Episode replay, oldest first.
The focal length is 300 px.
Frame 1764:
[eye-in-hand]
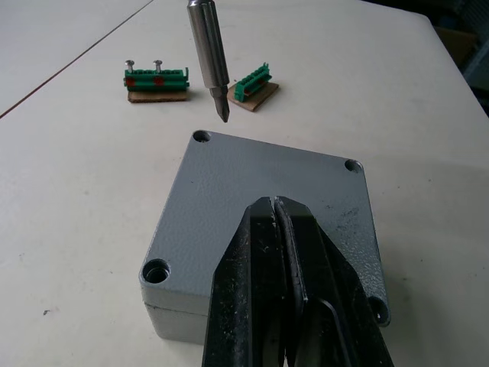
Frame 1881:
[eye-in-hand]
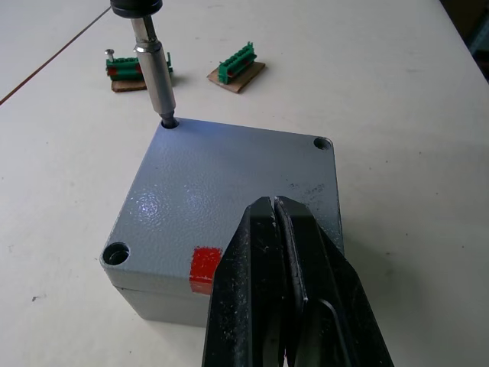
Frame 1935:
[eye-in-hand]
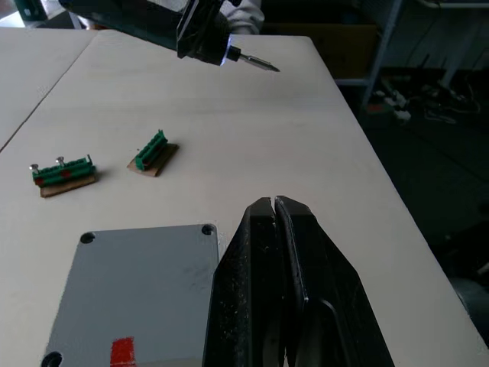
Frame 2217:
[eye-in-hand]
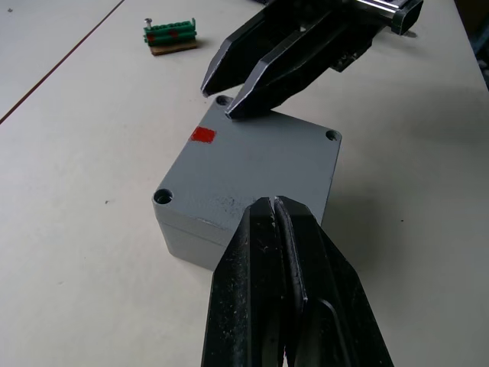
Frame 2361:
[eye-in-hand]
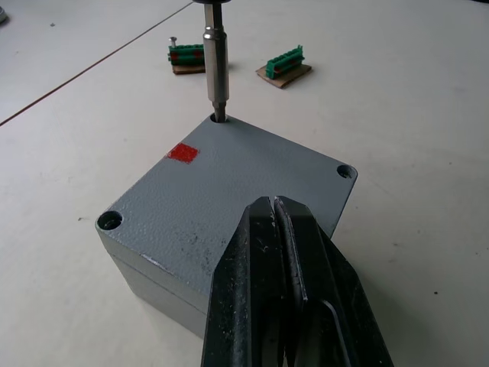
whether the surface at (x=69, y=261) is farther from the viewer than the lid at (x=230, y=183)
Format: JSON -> {"estimate": true}
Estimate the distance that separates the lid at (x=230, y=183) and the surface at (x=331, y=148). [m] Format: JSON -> {"estimate_m": 0.125}
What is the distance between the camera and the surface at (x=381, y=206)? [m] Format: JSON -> {"estimate_m": 0.187}
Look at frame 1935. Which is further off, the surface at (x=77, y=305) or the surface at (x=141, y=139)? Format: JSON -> {"estimate": "surface at (x=141, y=139)"}
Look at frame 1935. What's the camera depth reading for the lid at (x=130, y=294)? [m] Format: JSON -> {"estimate_m": 0.148}
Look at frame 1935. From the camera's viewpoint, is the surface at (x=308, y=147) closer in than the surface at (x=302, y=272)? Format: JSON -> {"estimate": false}
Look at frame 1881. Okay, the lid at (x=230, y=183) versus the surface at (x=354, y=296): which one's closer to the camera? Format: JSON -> {"estimate": "surface at (x=354, y=296)"}
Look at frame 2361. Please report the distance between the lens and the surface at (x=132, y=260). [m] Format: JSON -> {"estimate_m": 0.103}
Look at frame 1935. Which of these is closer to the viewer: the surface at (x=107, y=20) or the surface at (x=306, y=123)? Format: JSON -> {"estimate": "surface at (x=107, y=20)"}
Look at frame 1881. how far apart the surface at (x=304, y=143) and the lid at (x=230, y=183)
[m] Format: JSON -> {"estimate_m": 0.040}
